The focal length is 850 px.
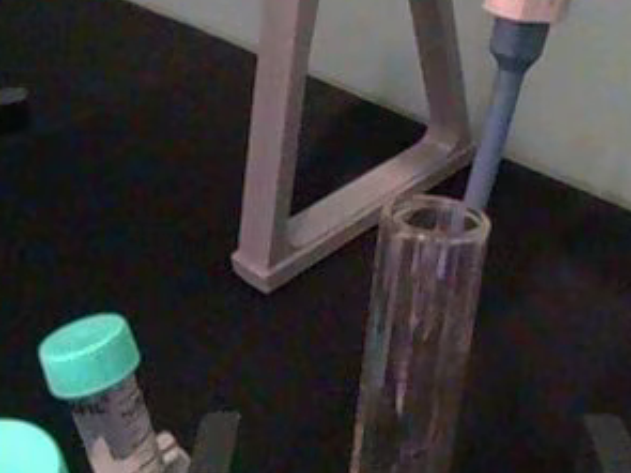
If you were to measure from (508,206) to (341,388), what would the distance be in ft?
0.507

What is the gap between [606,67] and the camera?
16.47 inches

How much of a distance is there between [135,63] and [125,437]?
456 millimetres

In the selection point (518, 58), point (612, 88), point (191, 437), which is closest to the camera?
point (518, 58)

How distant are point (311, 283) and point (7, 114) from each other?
6.23 inches

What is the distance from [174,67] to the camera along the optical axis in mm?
614

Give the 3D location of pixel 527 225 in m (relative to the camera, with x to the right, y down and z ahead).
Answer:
(0.112, -0.006, 0.439)

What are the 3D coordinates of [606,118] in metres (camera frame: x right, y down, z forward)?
(0.154, -0.062, 0.433)

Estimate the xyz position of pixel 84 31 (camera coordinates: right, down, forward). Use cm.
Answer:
(-18.4, -16.5, 67.7)

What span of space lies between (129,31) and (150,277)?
31.4 cm

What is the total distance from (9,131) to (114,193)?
0.143 metres

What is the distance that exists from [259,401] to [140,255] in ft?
0.403

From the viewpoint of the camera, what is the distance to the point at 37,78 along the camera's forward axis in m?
0.614

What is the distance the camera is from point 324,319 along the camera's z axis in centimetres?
39.3

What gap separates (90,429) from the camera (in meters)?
0.210

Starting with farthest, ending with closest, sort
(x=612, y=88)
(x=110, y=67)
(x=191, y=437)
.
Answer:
(x=110, y=67), (x=612, y=88), (x=191, y=437)

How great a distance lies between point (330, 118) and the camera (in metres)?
0.544

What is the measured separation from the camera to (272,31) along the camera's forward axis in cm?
35.8

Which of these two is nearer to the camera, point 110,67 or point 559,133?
point 559,133

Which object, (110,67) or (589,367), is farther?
(110,67)

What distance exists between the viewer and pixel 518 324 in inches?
14.99

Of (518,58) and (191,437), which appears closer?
(518,58)

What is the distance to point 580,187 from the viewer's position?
1.527 feet
